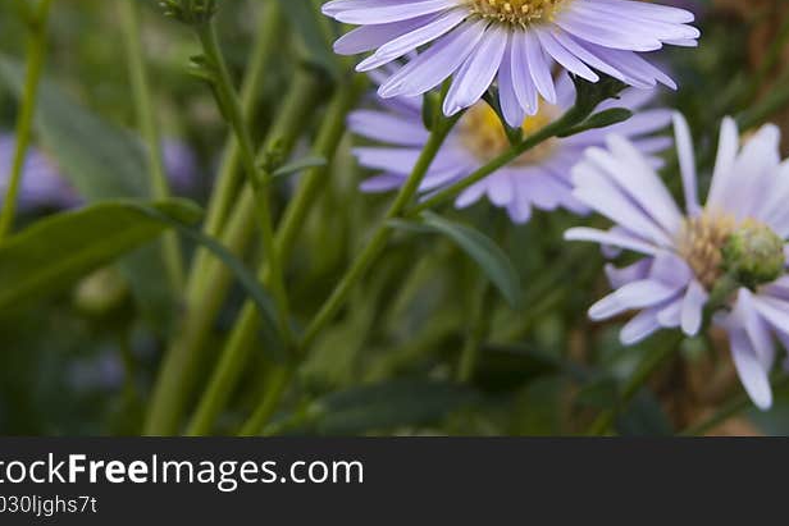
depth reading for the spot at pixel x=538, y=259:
25.0 cm
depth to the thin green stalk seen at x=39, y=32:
22.8 cm
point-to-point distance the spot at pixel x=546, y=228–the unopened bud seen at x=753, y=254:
5.1 cm
